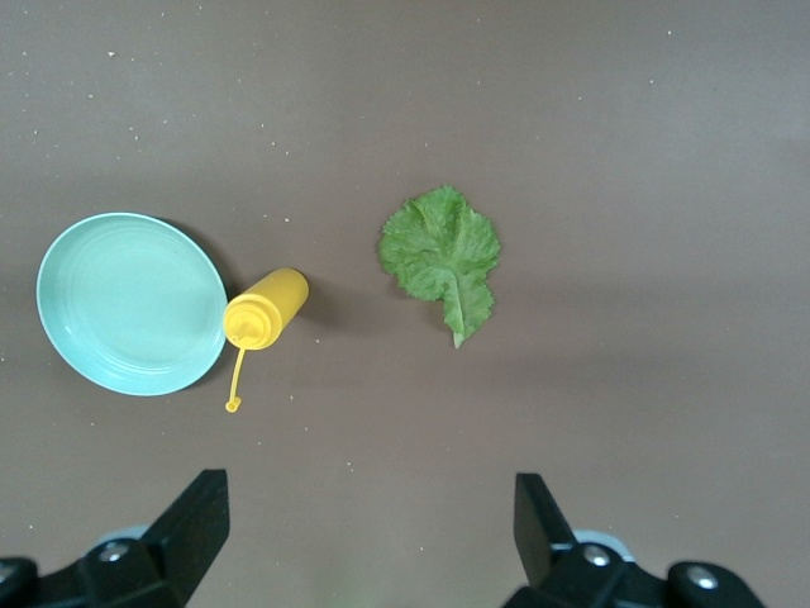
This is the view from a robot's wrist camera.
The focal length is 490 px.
If the yellow squeeze bottle @ (257, 316) were removed, would the number of items to the right of the gripper, from the camera's view, go down?
no
A point further along the ray from the green lettuce leaf past the yellow squeeze bottle @ (257, 316) lies on which side of the yellow squeeze bottle @ (257, 316), right or left?
left
